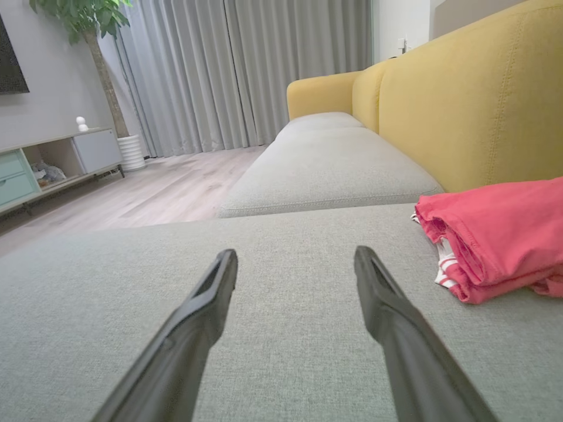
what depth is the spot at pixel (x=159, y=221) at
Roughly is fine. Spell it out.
one hundred sixty-six centimetres
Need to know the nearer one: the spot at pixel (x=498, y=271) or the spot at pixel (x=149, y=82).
the spot at pixel (x=498, y=271)
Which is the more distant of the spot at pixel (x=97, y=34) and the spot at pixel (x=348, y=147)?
the spot at pixel (x=97, y=34)
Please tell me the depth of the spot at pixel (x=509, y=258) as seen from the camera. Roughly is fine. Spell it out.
twenty-two centimetres
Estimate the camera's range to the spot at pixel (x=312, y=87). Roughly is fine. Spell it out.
two hundred seventy-three centimetres
